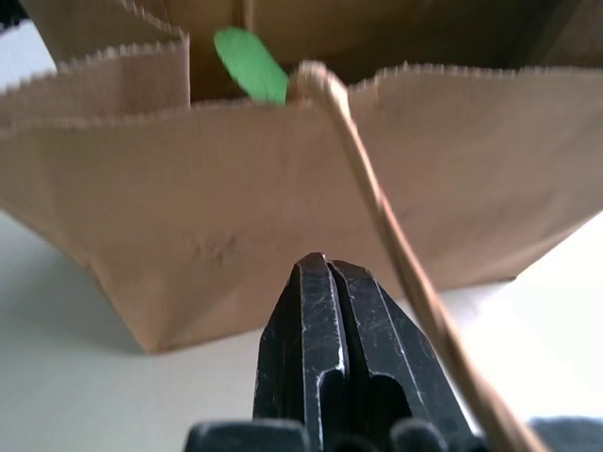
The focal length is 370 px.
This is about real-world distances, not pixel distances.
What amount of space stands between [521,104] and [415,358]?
0.279 feet

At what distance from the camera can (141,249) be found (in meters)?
0.115

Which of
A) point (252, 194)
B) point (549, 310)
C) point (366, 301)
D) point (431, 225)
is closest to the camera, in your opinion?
point (366, 301)

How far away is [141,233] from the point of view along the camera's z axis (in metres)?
0.108

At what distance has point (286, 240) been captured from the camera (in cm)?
12.5

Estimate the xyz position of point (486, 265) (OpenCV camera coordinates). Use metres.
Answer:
(0.100, 0.021, 0.194)

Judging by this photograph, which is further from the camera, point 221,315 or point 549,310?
point 549,310

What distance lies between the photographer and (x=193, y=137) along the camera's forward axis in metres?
0.085

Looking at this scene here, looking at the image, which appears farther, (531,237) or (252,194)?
(531,237)

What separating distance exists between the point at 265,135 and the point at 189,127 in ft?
0.057

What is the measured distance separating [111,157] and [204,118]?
2.4 centimetres

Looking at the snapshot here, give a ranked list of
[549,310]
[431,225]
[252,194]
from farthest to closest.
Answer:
1. [549,310]
2. [431,225]
3. [252,194]

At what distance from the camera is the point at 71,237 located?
104 mm

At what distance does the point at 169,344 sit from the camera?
180mm

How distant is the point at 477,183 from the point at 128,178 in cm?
11.1

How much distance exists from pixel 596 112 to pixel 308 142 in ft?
0.308

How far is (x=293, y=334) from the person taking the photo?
0.208 ft

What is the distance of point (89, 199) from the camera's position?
0.307 ft

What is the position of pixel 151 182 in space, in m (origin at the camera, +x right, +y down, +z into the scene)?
(-0.036, -0.011, 0.093)

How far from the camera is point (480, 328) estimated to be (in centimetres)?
21.3

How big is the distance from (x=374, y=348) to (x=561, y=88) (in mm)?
96

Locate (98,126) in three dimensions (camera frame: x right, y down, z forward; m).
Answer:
(-0.042, -0.021, 0.079)

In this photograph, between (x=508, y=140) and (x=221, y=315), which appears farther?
(x=221, y=315)
